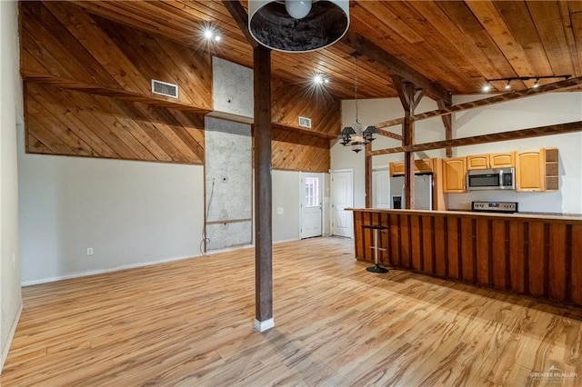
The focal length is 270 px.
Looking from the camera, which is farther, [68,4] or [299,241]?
[299,241]

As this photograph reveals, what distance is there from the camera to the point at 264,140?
264 cm

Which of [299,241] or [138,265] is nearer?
[138,265]

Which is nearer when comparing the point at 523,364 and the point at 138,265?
the point at 523,364

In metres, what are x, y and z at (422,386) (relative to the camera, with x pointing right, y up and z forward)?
(0.89, -1.31, 1.85)

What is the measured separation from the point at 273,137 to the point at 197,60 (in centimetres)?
250

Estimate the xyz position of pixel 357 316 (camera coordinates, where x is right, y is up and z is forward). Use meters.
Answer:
(0.71, -1.30, 2.88)

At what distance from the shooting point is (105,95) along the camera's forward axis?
457 cm

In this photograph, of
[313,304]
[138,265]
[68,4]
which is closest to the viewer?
[313,304]

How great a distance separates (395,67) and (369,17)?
4.35 ft

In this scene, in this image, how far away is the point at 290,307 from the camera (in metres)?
3.13

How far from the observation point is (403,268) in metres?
4.59

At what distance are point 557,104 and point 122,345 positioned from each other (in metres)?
7.49

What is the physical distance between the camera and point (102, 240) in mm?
4547

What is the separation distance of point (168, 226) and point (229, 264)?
143 centimetres

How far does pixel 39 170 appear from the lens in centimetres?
404

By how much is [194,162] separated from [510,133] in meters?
5.31

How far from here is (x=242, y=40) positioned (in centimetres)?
468

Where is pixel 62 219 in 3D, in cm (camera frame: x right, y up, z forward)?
(-353, -40, 421)

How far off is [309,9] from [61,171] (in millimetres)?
4522

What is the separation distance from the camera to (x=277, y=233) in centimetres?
716

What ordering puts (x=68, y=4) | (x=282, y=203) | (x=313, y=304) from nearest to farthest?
1. (x=313, y=304)
2. (x=68, y=4)
3. (x=282, y=203)

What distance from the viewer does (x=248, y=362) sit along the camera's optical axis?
83.8 inches
